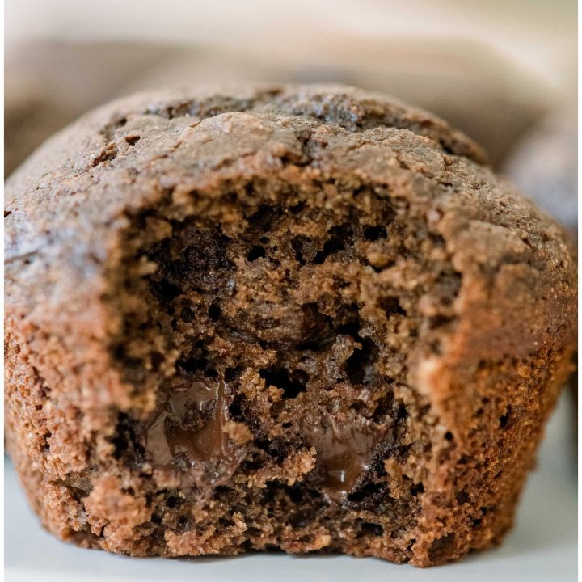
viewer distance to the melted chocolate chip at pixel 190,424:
12.7 cm
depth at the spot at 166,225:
12.1 cm
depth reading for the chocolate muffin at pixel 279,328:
12.8 cm
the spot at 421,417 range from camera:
12.7 cm
